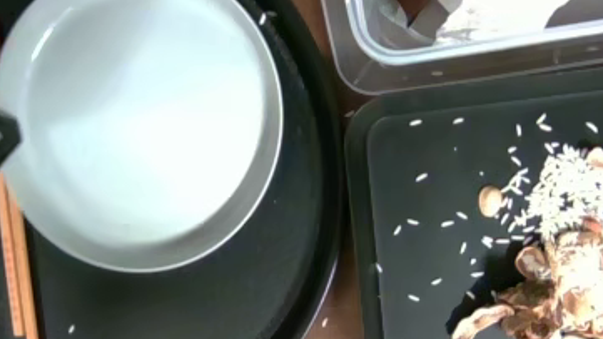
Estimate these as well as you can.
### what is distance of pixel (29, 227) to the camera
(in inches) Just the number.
14.4

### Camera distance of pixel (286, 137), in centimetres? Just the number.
33.3

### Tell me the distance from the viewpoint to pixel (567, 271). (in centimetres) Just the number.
30.4

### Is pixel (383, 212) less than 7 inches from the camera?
No

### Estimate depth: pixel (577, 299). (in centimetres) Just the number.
30.2

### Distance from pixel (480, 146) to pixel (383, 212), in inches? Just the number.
2.6

